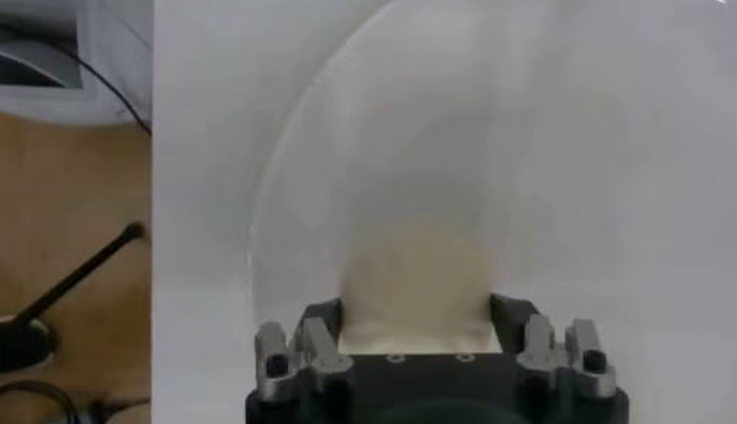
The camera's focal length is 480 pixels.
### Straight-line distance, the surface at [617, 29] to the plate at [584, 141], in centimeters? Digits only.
5.4

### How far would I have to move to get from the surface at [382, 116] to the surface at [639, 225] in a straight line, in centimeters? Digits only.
14.3

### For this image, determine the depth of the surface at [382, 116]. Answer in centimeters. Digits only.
22.8

